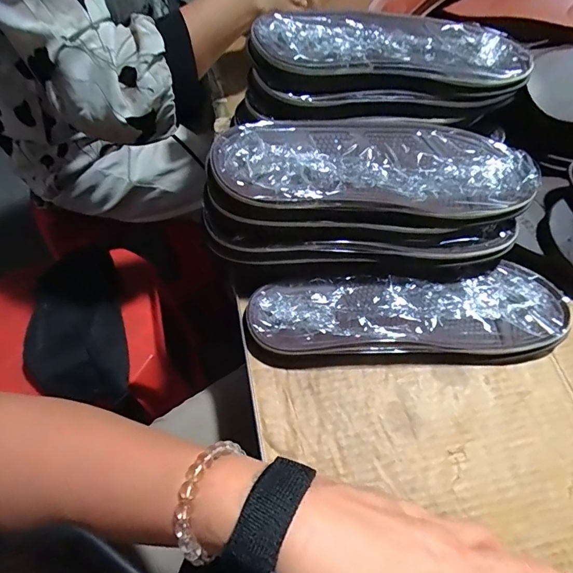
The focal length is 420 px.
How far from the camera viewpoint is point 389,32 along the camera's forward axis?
1.221 ft

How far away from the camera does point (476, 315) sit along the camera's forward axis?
0.35m

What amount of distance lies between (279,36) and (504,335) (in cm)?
30.7

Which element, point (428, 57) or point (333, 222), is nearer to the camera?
point (333, 222)

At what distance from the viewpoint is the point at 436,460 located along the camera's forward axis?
0.31m

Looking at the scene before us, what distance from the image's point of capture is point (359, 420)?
324mm

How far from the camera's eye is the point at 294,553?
178 millimetres

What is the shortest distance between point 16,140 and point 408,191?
638 millimetres

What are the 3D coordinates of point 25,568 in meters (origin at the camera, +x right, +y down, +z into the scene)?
(-0.221, 0.239, 0.352)

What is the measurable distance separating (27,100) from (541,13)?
2.195 feet

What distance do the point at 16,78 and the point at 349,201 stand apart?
50.6 centimetres

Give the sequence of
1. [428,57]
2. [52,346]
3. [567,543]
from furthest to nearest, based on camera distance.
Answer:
1. [52,346]
2. [428,57]
3. [567,543]

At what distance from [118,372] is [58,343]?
0.10 metres

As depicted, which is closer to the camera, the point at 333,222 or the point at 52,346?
the point at 333,222

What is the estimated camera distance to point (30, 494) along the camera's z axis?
0.22 m

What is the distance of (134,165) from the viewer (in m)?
0.69

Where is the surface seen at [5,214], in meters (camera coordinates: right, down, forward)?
(-0.928, -0.239, 1.373)

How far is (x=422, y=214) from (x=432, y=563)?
0.24 metres

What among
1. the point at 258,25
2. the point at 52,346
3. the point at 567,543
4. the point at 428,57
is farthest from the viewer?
the point at 52,346

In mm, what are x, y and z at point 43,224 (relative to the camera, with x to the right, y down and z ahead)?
(-798, -204, 1368)

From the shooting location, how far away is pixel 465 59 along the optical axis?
0.39 meters

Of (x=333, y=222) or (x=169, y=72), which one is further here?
(x=169, y=72)

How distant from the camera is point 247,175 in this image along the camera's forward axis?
308 millimetres
